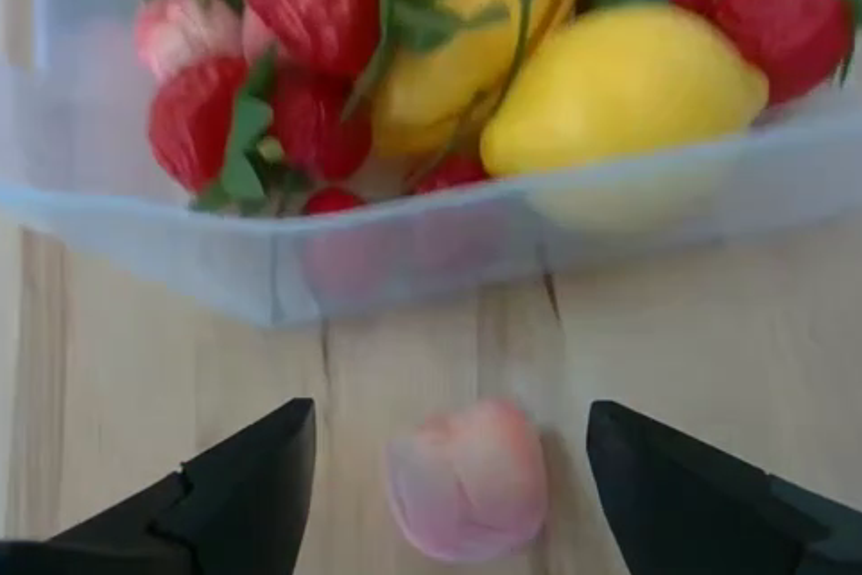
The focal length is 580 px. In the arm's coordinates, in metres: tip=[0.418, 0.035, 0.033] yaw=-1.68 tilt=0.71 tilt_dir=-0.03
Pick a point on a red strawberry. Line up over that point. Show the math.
Red strawberry: pixel (327, 144)
Where the gripper would land: (453, 440)
Offset right in the picture: about -0.024 m
Offset up in the picture: about 0.053 m
Picture right, in the arm's axes = (cos(yaw), sin(yaw)) = (cos(-1.68), sin(-1.68)) = (-0.109, -0.994)
Picture up, in the arm's axes = (-sin(yaw), cos(yaw)) = (0.994, -0.109)
Move = offset right * picture right + offset up * picture up = -0.024 * (-0.109, -0.994) + 0.053 * (0.994, -0.109) = (0.055, 0.018) m
Goal = tip + move = (0.418, 0.035) + (0.055, 0.018) = (0.473, 0.053) m
Distance to move = sqrt(0.055^2 + 0.018^2) = 0.058 m
Lined up before moving (within 0.02 m)? 0.058 >= 0.02, so no
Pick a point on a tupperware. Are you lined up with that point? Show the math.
Tupperware: pixel (20, 135)
Where the gripper would land: (453, 440)
Offset right in the picture: about -0.116 m
Offset up in the picture: about 0.084 m
Picture right, in the arm's axes = (cos(yaw), sin(yaw)) = (cos(-1.68), sin(-1.68)) = (-0.109, -0.994)
Picture up, in the arm's axes = (-sin(yaw), cos(yaw)) = (0.994, -0.109)
Move = offset right * picture right + offset up * picture up = -0.116 * (-0.109, -0.994) + 0.084 * (0.994, -0.109) = (0.096, 0.106) m
Goal = tip + move = (0.418, 0.035) + (0.096, 0.106) = (0.514, 0.141) m
Distance to move = sqrt(0.096^2 + 0.106^2) = 0.143 m
Lined up (within 0.02 m)? 0.143 >= 0.02, so no
